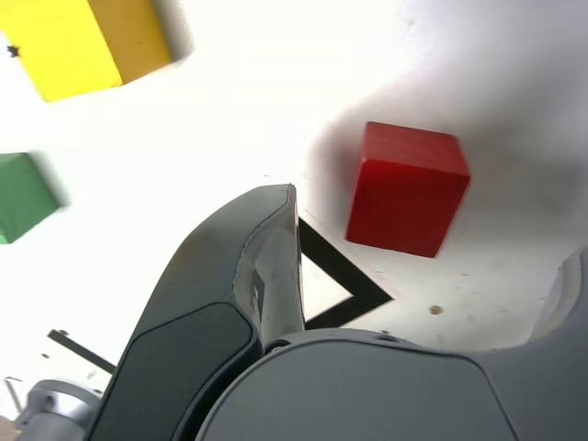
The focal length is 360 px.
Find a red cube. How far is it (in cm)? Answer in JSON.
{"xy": [409, 188], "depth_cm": 13.5}
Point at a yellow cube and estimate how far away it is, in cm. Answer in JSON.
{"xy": [87, 41], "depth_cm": 12.6}
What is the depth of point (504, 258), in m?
0.190
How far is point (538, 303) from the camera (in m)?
0.203
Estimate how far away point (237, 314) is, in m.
0.072
